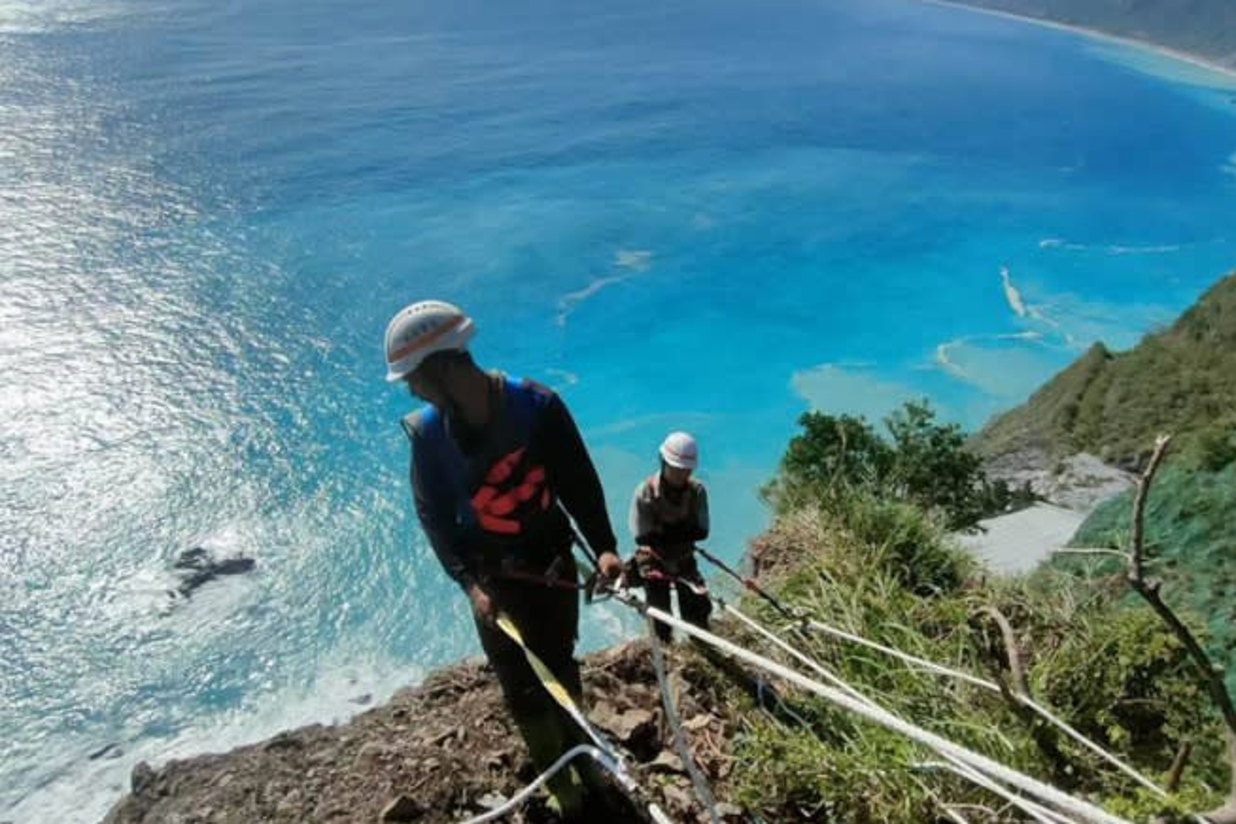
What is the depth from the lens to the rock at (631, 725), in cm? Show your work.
Opposite edges: (605, 728), (657, 728)
Physical size across the line of sight ≈ 26.4 cm
Size in pixels = 657 - 605 = 52 px
Focal length ≈ 830 px
Distance from the camera = focal length × physical size / size in pixels = 830 × 26.4 / 52 = 421.4 cm
